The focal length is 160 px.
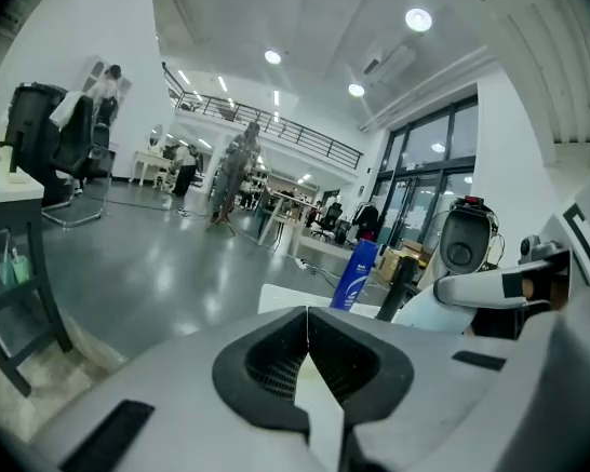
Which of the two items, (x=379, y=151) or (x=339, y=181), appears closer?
(x=379, y=151)

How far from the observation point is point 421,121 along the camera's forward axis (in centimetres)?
323.1

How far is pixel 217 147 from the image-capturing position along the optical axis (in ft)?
16.210

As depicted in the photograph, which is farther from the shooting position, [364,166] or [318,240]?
[364,166]

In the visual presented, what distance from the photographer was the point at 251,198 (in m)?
5.369

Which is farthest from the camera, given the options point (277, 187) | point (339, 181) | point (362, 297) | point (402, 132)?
point (277, 187)

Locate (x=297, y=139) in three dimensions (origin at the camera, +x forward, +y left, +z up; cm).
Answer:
(548.5, -6.4, 356.8)

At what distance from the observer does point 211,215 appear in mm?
2823

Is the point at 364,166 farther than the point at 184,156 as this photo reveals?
Yes

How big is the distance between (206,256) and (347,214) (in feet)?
17.365

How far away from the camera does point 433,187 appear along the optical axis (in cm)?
285.7

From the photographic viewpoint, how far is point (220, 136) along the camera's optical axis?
15.841 feet

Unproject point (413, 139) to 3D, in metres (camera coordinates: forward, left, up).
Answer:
(3.607, -3.421, 2.791)

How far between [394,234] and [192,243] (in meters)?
4.228

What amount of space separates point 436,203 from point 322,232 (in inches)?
126.44

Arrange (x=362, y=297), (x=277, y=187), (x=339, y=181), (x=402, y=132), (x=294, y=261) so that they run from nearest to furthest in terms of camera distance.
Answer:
(x=362, y=297) < (x=294, y=261) < (x=402, y=132) < (x=339, y=181) < (x=277, y=187)

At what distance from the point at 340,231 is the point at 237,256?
423.0cm

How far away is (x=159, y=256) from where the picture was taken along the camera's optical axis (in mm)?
1084

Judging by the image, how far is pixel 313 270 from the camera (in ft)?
6.673

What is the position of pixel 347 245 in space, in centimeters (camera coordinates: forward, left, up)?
(506.7, -167.5, -32.2)

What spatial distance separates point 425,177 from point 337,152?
354.6 centimetres

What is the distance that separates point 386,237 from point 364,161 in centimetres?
318.2

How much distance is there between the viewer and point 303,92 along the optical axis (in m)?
4.856
